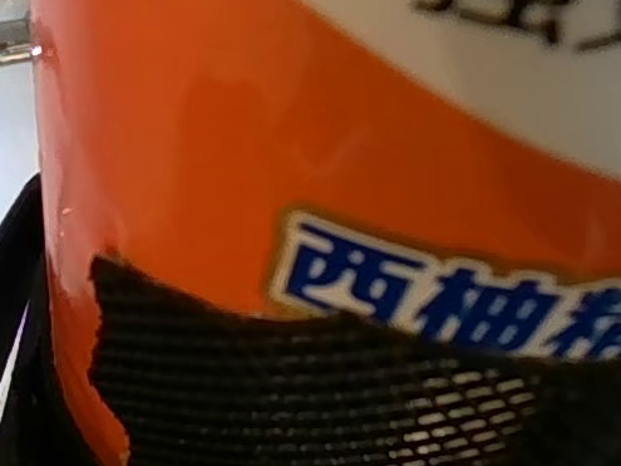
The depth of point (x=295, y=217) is 57 millimetres.
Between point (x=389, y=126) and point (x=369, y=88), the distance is 3 millimetres.
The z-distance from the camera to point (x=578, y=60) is 50 millimetres.
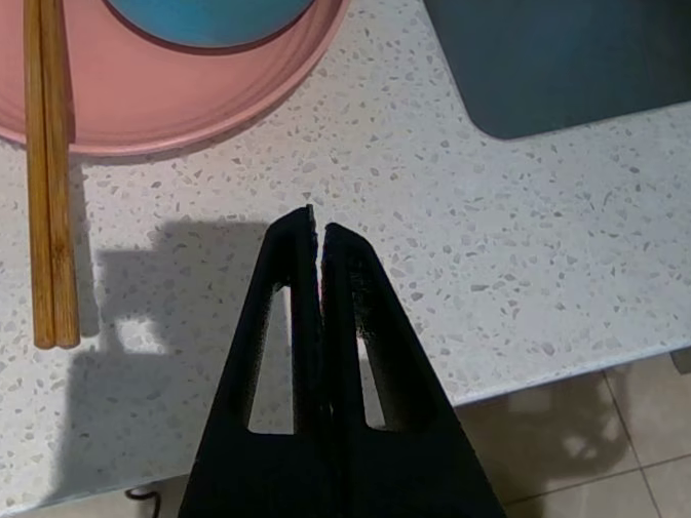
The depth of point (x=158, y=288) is 286 millimetres.
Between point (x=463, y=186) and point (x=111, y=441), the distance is 194 millimetres.
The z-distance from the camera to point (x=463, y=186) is 320 millimetres.
